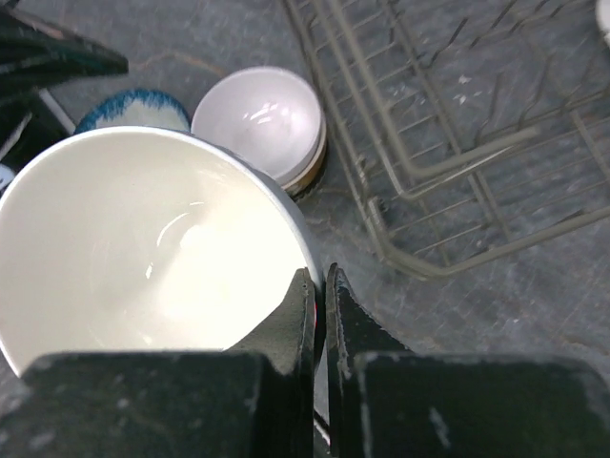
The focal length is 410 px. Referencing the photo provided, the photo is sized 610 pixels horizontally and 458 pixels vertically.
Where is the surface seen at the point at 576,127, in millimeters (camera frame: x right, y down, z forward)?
(278, -104, 405)

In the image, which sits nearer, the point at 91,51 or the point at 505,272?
the point at 91,51

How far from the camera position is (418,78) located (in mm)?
449

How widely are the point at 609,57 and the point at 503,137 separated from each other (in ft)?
0.494

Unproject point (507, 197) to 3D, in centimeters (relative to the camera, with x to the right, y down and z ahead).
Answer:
(20.5, -3.1, 40.4)

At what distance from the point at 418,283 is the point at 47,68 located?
1.087ft

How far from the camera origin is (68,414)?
0.032 meters

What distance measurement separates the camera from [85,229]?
16.5 cm

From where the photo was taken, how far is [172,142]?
13.3cm

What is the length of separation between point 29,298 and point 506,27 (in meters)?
0.509

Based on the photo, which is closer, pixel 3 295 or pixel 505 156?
pixel 3 295

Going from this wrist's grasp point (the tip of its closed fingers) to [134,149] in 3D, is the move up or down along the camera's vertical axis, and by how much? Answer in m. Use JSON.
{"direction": "up", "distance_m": 0.044}

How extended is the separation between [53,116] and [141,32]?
148 mm

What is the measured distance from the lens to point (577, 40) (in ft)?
1.419

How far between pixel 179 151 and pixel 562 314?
1.240ft

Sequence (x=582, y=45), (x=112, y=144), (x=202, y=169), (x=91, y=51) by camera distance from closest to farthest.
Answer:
1. (x=112, y=144)
2. (x=202, y=169)
3. (x=91, y=51)
4. (x=582, y=45)

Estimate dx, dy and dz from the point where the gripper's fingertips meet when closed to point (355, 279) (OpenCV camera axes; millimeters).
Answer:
(44, 32, 258)

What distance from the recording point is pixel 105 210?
0.543 feet

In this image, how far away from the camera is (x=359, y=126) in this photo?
448 mm

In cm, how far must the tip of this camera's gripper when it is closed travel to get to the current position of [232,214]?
5.0

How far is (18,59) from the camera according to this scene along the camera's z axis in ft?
0.662

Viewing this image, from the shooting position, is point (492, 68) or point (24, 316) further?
point (492, 68)

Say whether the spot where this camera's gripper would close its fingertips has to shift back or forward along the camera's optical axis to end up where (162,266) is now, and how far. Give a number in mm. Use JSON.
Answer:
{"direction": "forward", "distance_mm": 39}

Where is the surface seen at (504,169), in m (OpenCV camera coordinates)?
(0.205, -0.061, 0.411)

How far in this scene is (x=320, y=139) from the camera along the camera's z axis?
340 millimetres

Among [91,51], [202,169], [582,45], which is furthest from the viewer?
[582,45]

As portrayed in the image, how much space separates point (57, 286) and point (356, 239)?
0.294 m
